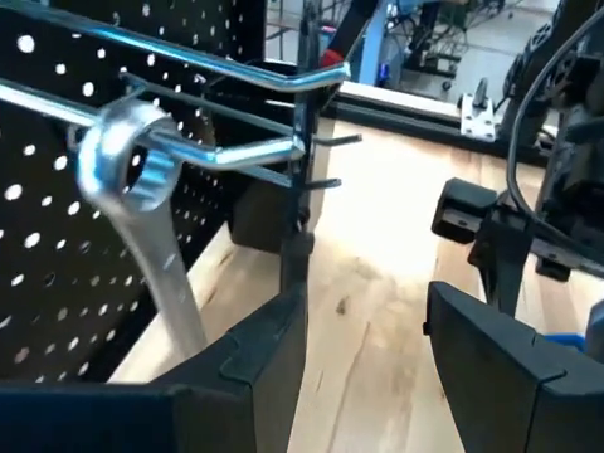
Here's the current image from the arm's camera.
**Question:** For alignment with the peg board seen at (6, 227), what lateral step should the arm take? Use a full sentence.
**Answer:** The side offset from the fingertips to the peg board seen at (6, 227) works out to 15.1 centimeters to the left.

**Question:** Quick check: fingertips to the peg board seen at (6, 227), along the approach axis, how far? Use a full sentence.
**Answer:** The forward offset of the peg board seen at (6, 227) from the gripper's fingertips along the tool axis is 6.6 centimeters.

